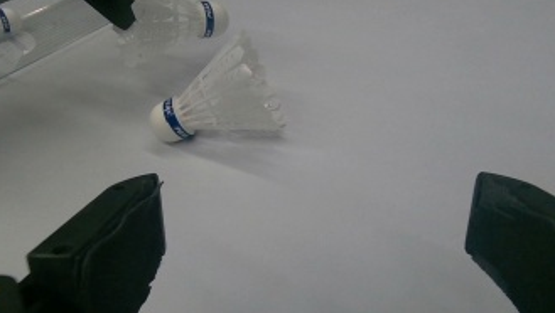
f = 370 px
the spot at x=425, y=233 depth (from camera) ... 0.16 meters.
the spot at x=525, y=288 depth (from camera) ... 0.07 meters.
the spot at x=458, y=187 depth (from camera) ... 0.18 meters.
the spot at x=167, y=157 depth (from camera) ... 0.23 meters.
